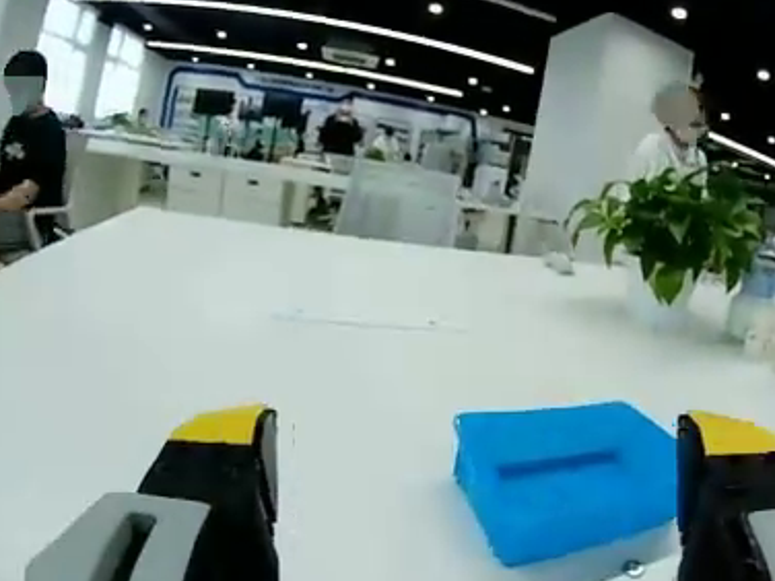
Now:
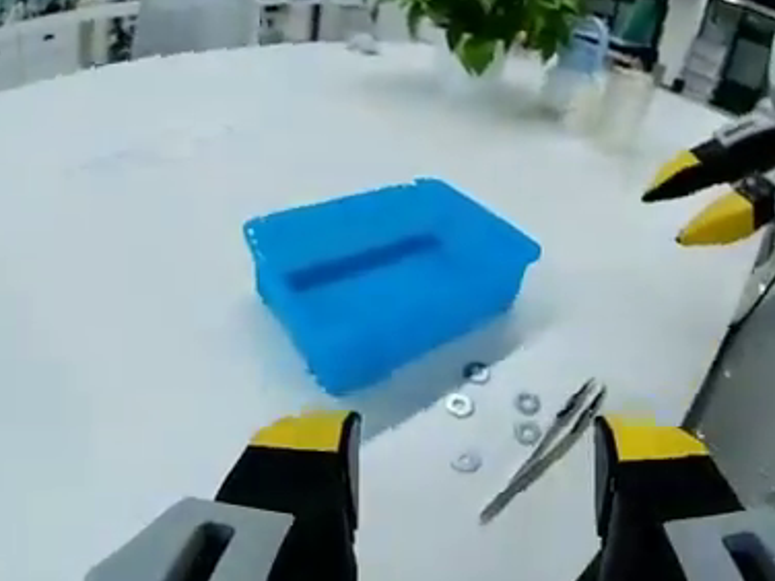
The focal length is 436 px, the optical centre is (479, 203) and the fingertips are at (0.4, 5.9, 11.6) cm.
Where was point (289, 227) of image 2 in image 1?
[494, 427]
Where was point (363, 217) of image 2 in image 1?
[558, 428]
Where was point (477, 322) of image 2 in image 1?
[644, 527]
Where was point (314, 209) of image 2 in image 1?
[517, 415]
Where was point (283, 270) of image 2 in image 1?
[479, 463]
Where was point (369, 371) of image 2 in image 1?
[542, 554]
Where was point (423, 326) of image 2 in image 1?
[598, 524]
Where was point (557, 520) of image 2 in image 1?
out of view
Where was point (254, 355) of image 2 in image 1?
[441, 532]
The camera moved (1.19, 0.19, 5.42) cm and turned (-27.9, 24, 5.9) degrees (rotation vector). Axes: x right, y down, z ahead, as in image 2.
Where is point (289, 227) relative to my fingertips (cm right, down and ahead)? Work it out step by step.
Match in image 1: (494, 427)
Lens distortion: too large to triangulate
Estimated depth ≈ 27.0 cm
Right of the camera ≈ -12.6 cm
Down from the camera ≈ 1.6 cm
Offset = (right, down, depth) - fingertips = (-12.6, 1.6, 27.0) - (0.4, 5.9, 11.6) = (-13.0, -4.3, 15.4) cm
Is that point where the fingertips would close? no
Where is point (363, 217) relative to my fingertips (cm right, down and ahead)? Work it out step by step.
Match in image 1: (558, 428)
Lens distortion: too large to triangulate
Estimated depth ≈ 31.5 cm
Right of the camera ≈ -8.6 cm
Down from the camera ≈ 1.0 cm
Offset = (right, down, depth) - fingertips = (-8.6, 1.0, 31.5) - (0.4, 5.9, 11.6) = (-9.0, -4.9, 19.9) cm
Is that point where the fingertips would close? no
